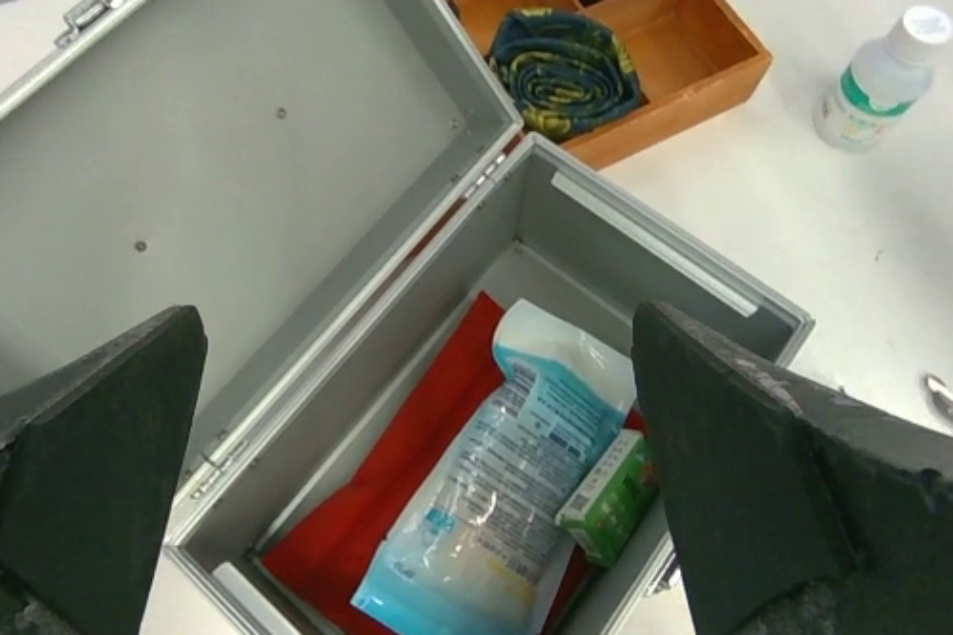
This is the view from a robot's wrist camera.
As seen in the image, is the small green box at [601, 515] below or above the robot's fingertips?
below

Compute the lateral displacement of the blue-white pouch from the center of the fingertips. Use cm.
right by 1.8 centimeters

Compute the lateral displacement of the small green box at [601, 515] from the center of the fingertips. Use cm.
right by 8.6 centimeters

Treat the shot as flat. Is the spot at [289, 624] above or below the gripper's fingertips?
below

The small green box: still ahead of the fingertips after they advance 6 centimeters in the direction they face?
no

